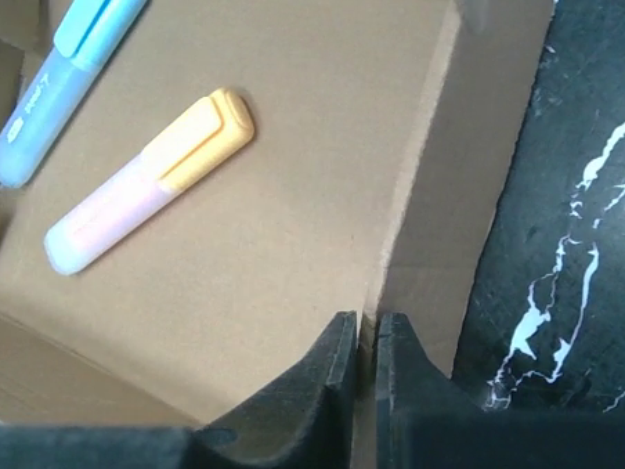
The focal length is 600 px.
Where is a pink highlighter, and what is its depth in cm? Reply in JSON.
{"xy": [205, 137], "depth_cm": 22.4}
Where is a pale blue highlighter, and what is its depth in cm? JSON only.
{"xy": [107, 6], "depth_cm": 25.3}
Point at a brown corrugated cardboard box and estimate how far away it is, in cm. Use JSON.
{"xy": [367, 20], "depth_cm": 21.5}
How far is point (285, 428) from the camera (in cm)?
7.7
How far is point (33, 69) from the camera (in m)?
0.29
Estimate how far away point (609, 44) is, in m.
0.18
